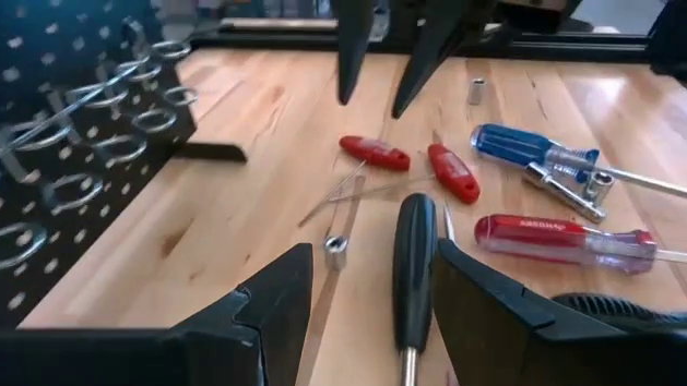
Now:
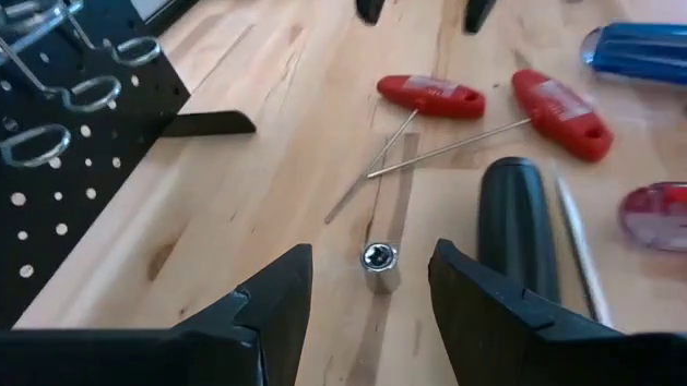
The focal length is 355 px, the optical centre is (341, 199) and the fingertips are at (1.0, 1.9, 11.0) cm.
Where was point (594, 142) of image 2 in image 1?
[470, 192]
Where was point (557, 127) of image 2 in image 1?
[450, 180]
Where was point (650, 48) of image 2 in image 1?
[509, 143]
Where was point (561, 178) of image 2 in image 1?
[446, 209]
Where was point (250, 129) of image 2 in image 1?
[243, 159]
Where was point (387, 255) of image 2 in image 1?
[340, 243]
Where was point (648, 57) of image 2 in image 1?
[507, 147]
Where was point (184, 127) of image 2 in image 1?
[191, 152]
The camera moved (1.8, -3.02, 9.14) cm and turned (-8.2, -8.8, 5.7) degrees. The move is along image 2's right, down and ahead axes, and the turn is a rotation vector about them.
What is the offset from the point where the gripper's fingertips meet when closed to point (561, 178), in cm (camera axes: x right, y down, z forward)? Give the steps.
Same point in image 1: (446, 209)
Lens distortion: small
Corrected for the turn = (446, 209) rotated by (8.2, 8.8, -5.7) degrees = (508, 143)
Disparity in x = 508 − 561 = -53 px
Pixels from centre = 508 − 341 = 167 px
Depth = (focal length × move right − pixels from centre × move ahead) / disparity = (355 × 1.8 − 167 × 9.14) / (-53) = (639 − 1526.38) / (-53) = -887.38 / (-53) = 16.7 cm
Right of the camera ≈ 10.5 cm
Down from the camera ≈ -1.0 cm
Offset = (right, down, depth) − fingertips = (10.5, -1.0, 16.7) − (1.0, 1.9, 11.0) = (9.5, -2.9, 5.7) cm
Between the fingers? no
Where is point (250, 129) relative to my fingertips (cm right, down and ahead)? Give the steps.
Same point in image 1: (243, 159)
Lens distortion: small
Corrected for the turn = (243, 159) rotated by (8.2, 8.8, -5.7) degrees = (292, 116)
Disparity in x = 292 − 250 = 42 px
Pixels from centre = 292 − 341 = -49 px
Depth = (focal length × move right − pixels from centre × move ahead) / disparity = (355 × 1.8 − (-49) × 9.14) / 42 = (639 − (-447.86)) / 42 = 1086.86 / 42 = 25.9 cm
Right of the camera = (x − centre x) × depth / focal length = (250 − 341) × 25.9 / 355 = -6.6 cm
Down from the camera = (y − centre y) × depth / focal length = (129 − 199) × 25.9 / 355 = -5.1 cm
Offset = (right, down, depth) − fingertips = (-6.6, -5.1, 25.9) − (1.0, 1.9, 11.0) = (-7.6, -7.0, 14.9) cm
Between the fingers? no
